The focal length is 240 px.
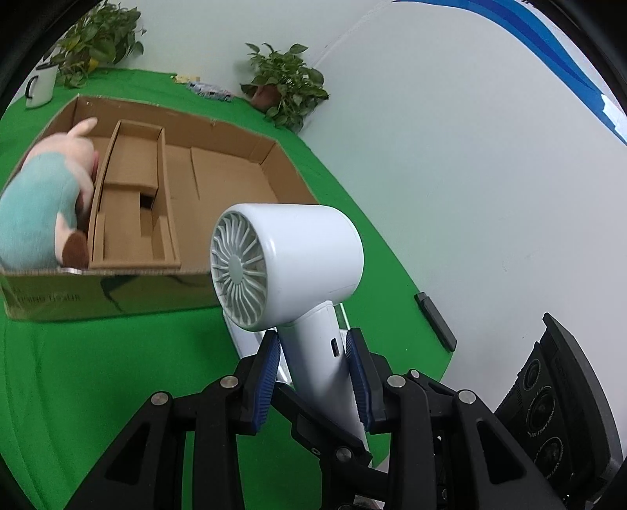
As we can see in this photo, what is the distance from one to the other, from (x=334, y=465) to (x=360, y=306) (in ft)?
1.11

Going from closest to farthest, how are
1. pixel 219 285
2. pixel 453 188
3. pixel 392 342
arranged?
pixel 219 285 < pixel 392 342 < pixel 453 188

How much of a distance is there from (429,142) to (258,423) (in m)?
0.81

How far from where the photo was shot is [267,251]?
0.268 feet

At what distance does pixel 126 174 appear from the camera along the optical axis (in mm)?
192

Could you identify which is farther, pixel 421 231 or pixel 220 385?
pixel 421 231

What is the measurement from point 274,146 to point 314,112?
2.127 ft

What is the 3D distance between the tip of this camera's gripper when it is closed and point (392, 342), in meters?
0.32

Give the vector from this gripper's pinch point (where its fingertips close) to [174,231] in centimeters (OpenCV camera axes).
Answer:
(-11.8, -6.8, 4.7)

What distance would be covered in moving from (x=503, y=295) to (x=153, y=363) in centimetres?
73.5

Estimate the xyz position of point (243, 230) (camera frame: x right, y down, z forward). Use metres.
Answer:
(-0.027, -0.016, 0.089)

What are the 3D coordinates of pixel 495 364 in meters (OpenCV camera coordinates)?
(0.521, 0.265, 0.504)

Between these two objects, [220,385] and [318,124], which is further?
[318,124]

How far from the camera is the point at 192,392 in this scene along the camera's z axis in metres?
0.17

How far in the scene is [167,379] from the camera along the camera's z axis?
0.527 feet

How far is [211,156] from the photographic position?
39.8cm

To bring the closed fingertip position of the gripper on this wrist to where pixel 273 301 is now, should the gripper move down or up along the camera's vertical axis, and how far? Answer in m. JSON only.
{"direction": "up", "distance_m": 0.024}

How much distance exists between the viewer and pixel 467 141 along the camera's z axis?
531 millimetres

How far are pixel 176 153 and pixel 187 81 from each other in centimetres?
67.3

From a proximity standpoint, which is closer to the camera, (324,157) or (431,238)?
(431,238)

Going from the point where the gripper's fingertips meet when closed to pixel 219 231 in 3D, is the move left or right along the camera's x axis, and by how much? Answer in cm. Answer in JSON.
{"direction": "left", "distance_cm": 4.2}

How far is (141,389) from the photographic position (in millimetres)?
140

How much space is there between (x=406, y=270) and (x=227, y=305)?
681 mm

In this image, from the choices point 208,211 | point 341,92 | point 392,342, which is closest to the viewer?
point 208,211

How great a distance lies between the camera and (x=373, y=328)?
389 mm

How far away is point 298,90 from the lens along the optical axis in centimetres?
80.7

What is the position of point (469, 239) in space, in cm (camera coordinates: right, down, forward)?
(43.4, -8.9, 56.6)
